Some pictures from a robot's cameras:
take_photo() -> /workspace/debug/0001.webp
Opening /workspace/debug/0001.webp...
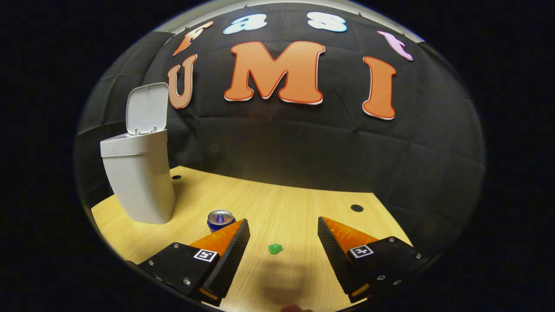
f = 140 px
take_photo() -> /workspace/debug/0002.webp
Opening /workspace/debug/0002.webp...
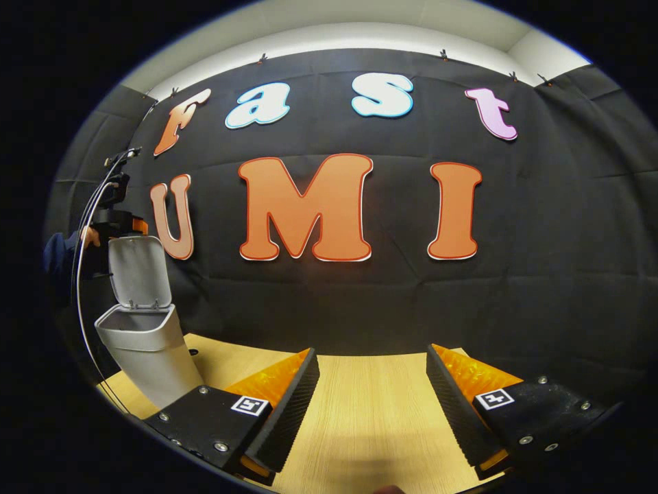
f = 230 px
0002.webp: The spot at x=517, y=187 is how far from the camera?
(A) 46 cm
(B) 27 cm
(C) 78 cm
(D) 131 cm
(A)
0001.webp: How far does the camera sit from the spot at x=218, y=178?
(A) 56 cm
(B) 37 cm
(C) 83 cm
(A)
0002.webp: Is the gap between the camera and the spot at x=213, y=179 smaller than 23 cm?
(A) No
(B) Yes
(A)
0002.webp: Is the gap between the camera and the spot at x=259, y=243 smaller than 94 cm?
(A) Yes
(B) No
(A)
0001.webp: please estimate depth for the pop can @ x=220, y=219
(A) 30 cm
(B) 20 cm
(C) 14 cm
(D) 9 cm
(B)
